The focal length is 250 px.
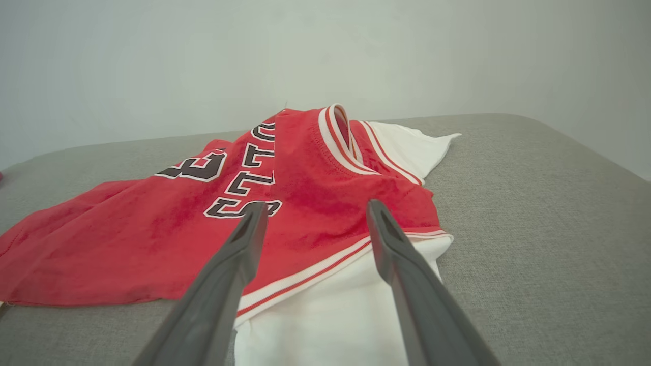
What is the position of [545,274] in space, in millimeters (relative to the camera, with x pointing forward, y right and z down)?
(173, 157, 52)

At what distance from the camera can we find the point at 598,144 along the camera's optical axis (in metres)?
0.626

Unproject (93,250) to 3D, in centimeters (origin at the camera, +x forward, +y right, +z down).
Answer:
(20.7, -20.1, 4.2)

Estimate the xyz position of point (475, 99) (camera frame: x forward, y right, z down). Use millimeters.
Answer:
(580, 352, -243)

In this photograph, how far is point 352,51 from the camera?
538 mm

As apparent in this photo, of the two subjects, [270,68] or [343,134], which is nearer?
[343,134]

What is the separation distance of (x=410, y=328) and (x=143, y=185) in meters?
0.269

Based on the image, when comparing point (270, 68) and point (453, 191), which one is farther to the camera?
point (270, 68)

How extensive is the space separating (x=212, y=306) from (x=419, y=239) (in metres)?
0.148

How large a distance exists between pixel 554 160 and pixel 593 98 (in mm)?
497

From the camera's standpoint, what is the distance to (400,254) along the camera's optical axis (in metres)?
0.082

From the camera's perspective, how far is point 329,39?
0.528 metres

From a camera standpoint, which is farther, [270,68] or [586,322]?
[270,68]

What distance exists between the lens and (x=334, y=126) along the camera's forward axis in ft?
0.676

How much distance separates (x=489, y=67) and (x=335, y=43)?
1.127ft

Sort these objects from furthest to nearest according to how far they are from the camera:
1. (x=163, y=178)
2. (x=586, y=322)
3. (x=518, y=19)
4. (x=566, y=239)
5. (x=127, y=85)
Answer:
(x=127, y=85) → (x=518, y=19) → (x=163, y=178) → (x=566, y=239) → (x=586, y=322)

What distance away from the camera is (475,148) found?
0.319 metres

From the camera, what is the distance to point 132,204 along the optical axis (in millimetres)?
230

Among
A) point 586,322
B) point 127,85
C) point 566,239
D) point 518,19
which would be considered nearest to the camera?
point 586,322

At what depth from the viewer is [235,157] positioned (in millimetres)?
257

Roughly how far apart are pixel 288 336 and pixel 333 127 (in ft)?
0.516

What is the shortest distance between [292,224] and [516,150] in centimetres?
29.8

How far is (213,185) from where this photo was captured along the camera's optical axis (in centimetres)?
24.6
